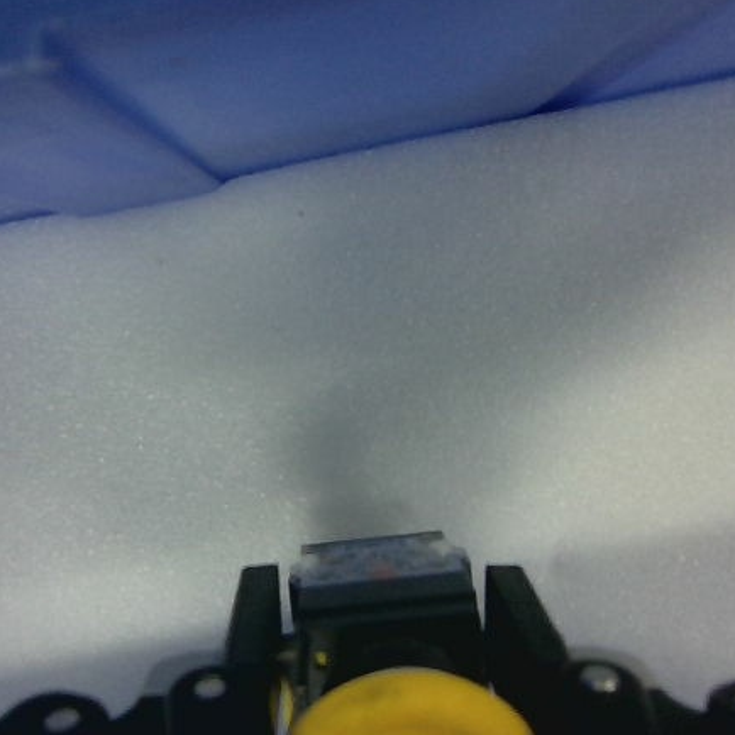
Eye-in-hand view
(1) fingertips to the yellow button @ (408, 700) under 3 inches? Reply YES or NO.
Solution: YES
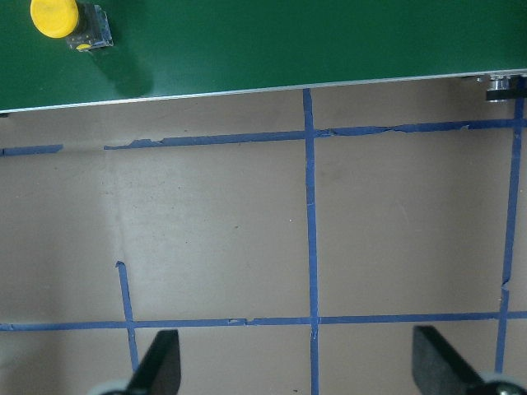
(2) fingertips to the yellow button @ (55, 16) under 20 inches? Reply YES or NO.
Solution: YES
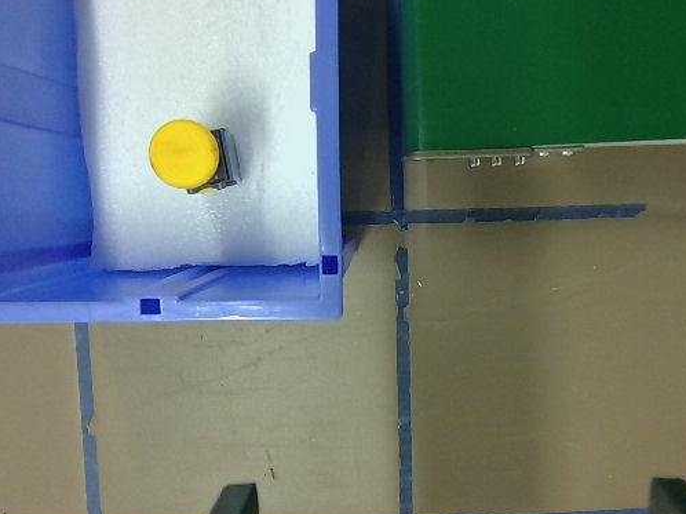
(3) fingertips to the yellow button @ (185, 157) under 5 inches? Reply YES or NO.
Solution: NO
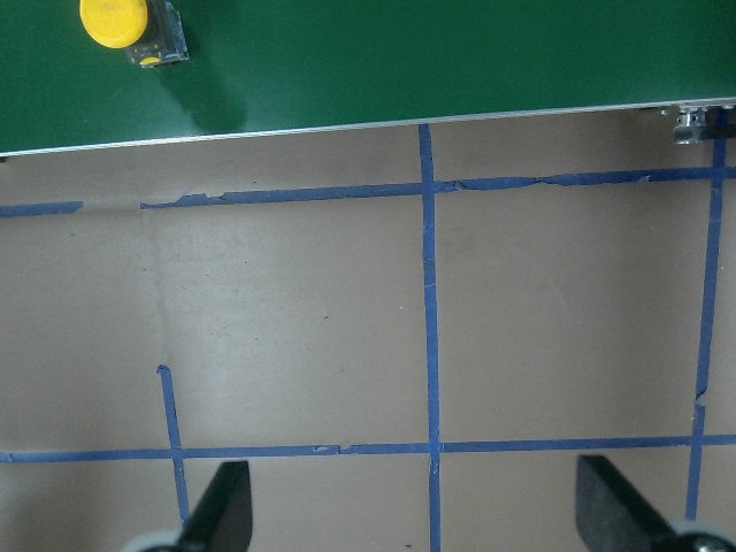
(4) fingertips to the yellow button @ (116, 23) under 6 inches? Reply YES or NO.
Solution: NO
